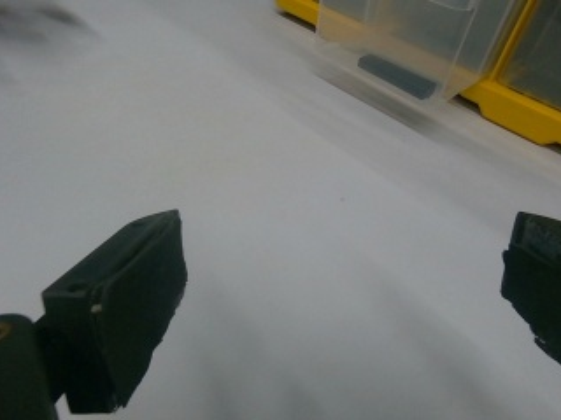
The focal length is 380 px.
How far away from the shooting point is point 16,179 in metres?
0.21

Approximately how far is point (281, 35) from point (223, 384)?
0.34 m

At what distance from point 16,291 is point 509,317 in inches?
8.69

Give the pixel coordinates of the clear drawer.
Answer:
(411, 34)

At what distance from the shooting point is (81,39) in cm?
33.7

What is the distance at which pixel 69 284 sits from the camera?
64mm

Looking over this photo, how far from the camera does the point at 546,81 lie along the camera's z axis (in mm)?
270

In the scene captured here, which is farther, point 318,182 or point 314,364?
point 318,182

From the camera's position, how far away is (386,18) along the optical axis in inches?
9.83

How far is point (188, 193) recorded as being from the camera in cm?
21.6

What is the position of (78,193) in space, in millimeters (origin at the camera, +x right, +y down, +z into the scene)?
(-108, -9, 210)

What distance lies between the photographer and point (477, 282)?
7.34 inches

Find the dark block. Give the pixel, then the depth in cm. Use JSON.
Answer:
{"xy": [398, 76], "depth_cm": 26.8}

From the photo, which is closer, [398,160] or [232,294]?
[232,294]

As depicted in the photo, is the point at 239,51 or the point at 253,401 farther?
the point at 239,51

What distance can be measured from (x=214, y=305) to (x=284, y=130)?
0.470ft

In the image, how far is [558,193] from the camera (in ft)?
0.80

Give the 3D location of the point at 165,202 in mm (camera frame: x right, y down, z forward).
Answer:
(-62, -4, 210)

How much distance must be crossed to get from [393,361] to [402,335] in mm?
13
